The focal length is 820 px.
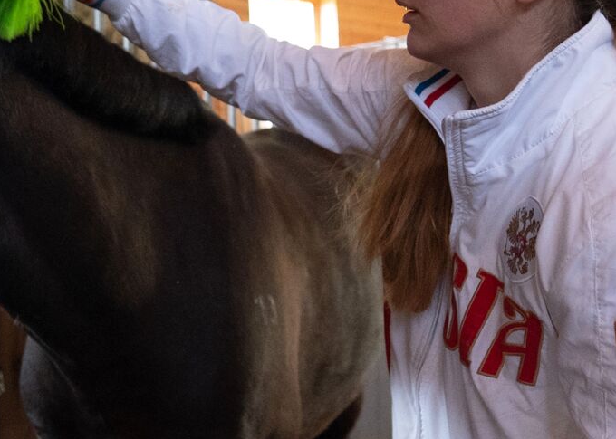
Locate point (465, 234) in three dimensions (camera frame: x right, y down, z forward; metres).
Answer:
(0.19, 0.02, 1.05)

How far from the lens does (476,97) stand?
3.55 feet

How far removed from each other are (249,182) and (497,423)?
2.54 feet

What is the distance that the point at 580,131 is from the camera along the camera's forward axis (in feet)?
3.07

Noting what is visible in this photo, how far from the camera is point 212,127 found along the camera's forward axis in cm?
153

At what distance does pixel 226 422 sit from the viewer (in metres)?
1.41

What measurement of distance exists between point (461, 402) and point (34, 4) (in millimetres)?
794

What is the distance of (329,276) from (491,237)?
38.3 inches

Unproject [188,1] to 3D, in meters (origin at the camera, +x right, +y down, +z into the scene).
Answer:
(-0.19, -0.35, 1.32)

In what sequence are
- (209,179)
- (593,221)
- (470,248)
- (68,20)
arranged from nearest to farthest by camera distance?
(593,221)
(470,248)
(68,20)
(209,179)

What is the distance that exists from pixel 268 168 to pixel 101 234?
721 mm

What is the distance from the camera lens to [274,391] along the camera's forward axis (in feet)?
5.08

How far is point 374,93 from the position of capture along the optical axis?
1310 mm

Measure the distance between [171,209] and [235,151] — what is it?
28cm

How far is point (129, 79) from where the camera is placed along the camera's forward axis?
50.6 inches

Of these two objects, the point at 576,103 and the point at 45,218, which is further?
the point at 45,218

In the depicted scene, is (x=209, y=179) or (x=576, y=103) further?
(x=209, y=179)

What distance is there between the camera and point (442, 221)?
113 cm

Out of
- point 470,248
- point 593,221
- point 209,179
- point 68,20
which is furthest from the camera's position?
point 209,179

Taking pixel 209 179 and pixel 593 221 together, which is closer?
pixel 593 221

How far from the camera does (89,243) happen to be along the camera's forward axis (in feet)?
4.05

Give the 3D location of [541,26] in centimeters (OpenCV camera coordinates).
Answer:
(27, -22, 102)

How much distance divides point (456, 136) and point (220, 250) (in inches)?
21.7
